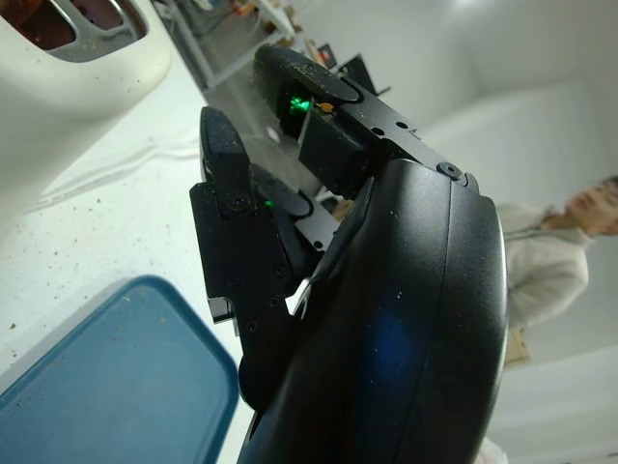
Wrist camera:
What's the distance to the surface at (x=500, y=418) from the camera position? Around 2.62 metres.
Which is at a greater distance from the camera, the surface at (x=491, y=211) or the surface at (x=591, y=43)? I think the surface at (x=591, y=43).
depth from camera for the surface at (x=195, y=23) Close to 2.30 metres.
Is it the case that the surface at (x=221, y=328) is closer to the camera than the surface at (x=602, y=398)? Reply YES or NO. YES
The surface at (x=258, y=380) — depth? The camera is 0.07 metres from the surface at (x=258, y=380).
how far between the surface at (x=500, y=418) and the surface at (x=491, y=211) Estimated: 3.58 metres.
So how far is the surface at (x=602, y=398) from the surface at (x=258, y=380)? Straight line: 3.65 metres.
